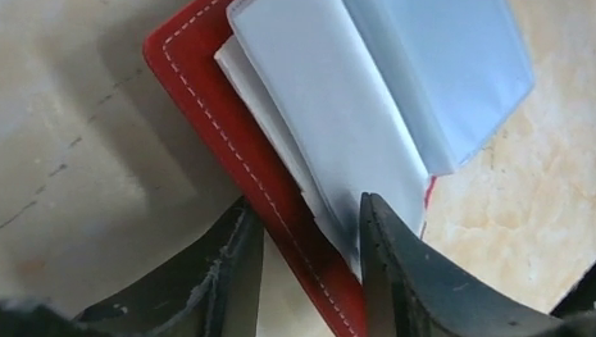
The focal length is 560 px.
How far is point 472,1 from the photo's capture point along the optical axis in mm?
193

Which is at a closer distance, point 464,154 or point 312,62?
point 312,62

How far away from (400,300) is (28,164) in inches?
3.46

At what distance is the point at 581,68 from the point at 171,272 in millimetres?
263

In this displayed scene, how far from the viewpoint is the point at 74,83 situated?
128mm

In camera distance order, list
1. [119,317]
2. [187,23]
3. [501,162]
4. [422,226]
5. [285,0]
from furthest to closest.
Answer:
[501,162] > [422,226] > [285,0] > [187,23] > [119,317]

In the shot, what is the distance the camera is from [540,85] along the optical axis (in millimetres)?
256

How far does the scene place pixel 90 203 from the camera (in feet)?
0.43

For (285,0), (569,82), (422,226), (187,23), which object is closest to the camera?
(187,23)

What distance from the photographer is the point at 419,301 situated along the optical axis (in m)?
0.08

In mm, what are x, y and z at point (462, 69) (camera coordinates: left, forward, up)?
(-57, 190, 35)

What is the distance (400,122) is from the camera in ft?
0.59

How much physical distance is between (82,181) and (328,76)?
0.07 metres

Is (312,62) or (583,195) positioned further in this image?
(583,195)

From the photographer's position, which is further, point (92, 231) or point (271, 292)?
point (271, 292)

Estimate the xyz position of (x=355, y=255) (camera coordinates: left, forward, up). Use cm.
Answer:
(-1.5, 14.8, -2.3)

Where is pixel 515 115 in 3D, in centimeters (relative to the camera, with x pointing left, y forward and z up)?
(-9.7, 24.4, 2.4)

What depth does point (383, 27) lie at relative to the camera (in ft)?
0.55

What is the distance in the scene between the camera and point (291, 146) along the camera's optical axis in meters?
0.13

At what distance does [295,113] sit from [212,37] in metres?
0.03

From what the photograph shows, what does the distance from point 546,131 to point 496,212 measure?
0.184ft

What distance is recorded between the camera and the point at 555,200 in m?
0.27

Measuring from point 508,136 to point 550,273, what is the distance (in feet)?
0.25
